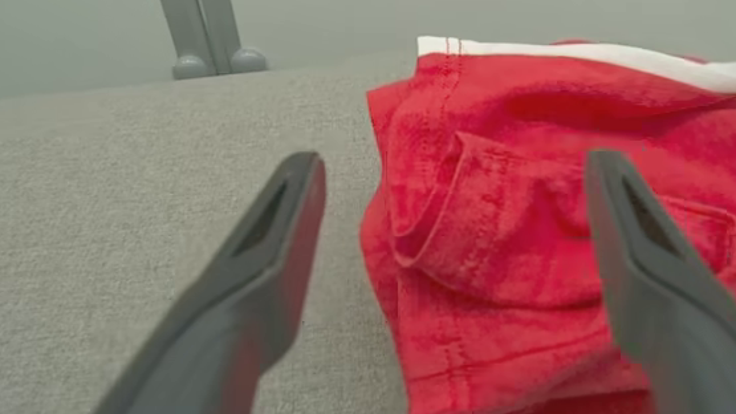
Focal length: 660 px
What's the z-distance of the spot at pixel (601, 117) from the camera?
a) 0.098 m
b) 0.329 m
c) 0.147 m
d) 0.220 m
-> d) 0.220 m
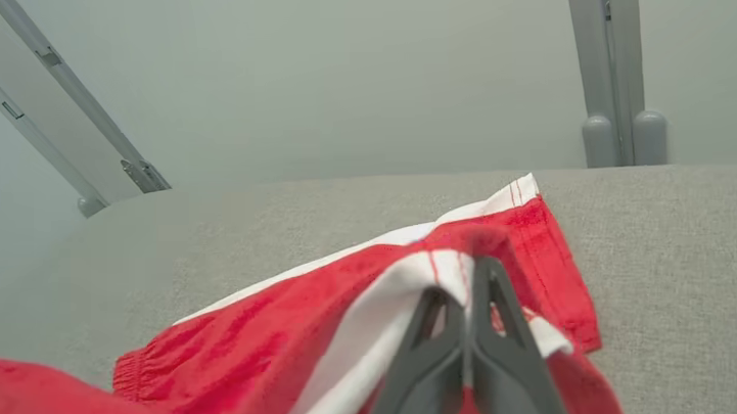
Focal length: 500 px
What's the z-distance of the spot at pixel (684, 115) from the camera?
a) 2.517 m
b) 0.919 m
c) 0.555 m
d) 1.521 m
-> c) 0.555 m
